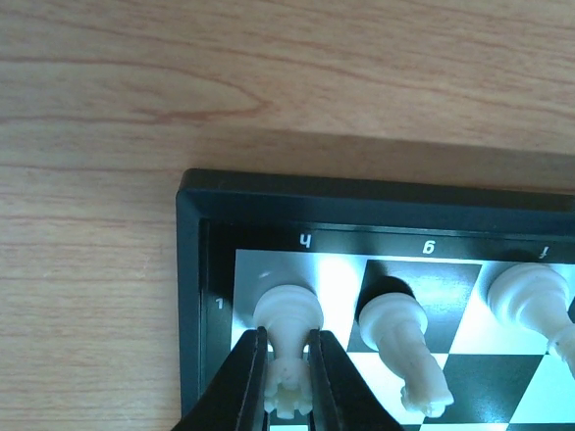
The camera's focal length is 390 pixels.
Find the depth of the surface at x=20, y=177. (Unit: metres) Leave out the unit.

0.096

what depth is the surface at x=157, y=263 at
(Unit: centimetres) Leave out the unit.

11.0

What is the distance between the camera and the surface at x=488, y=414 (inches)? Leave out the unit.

5.0

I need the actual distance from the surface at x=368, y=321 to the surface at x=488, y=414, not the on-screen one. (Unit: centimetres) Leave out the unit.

6.7

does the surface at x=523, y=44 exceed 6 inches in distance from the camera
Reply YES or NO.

NO

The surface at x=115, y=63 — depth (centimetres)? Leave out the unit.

8.7

